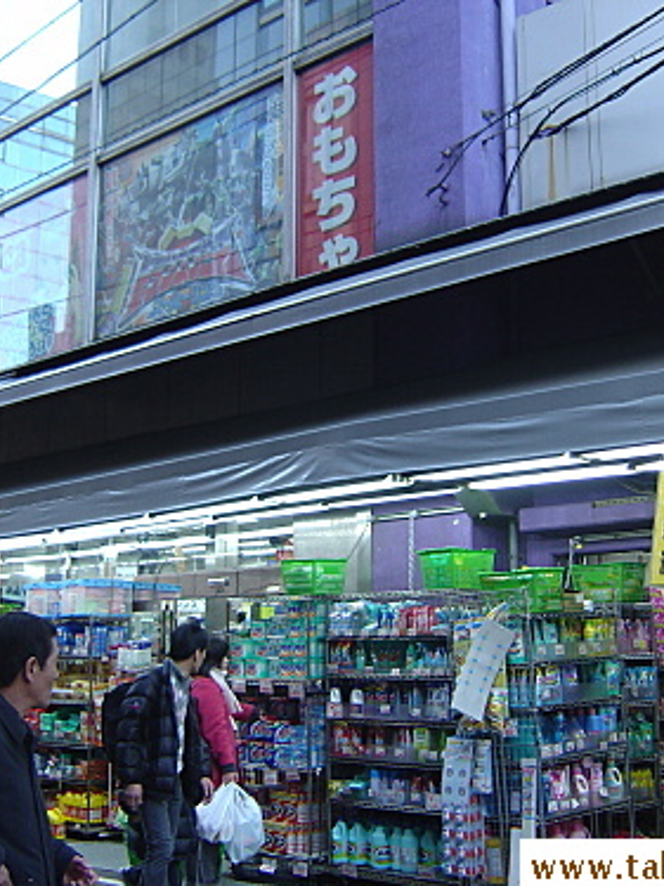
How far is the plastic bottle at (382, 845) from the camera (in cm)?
828.9
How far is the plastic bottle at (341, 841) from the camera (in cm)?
847.7
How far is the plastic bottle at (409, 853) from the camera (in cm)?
815.2
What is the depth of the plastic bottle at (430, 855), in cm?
812.5
